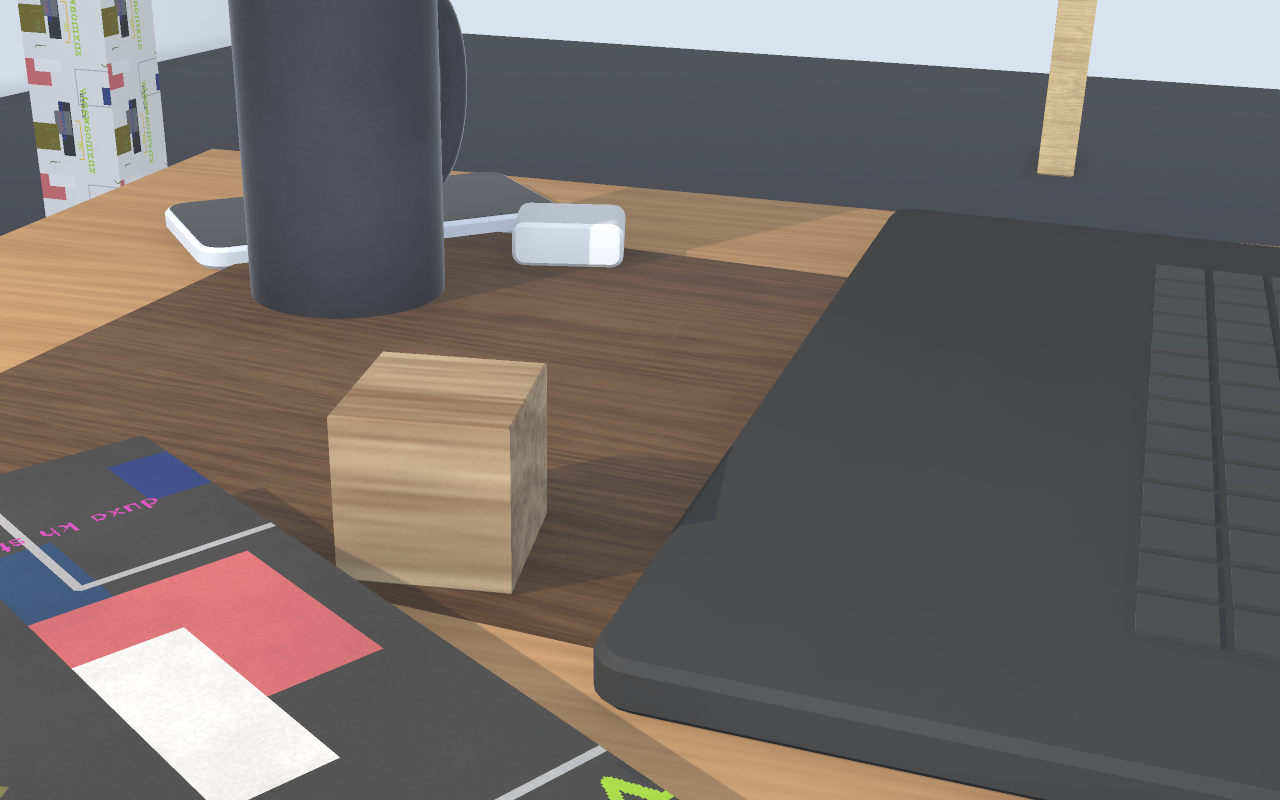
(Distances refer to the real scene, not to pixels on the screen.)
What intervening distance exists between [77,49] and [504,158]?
1.418 metres

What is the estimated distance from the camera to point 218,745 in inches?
9.48

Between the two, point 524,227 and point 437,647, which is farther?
point 524,227

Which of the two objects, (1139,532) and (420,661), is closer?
(420,661)

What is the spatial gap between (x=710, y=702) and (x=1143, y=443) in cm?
16.3

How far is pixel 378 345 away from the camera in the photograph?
46.7 cm

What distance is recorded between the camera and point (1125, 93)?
14.374 ft

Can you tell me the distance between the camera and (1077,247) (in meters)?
0.549

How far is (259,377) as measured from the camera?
44.0 cm

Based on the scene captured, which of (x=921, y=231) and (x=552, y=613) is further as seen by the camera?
(x=921, y=231)

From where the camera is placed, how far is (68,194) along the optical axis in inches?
87.37

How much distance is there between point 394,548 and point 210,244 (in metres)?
0.253

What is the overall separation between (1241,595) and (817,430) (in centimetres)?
11.5

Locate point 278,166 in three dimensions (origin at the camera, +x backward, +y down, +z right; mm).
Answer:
(-473, -73, -114)

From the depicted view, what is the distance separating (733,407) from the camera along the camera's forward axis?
16.82 inches

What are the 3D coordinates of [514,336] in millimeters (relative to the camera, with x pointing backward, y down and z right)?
(-477, -20, -40)

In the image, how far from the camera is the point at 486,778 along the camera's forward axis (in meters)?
0.235
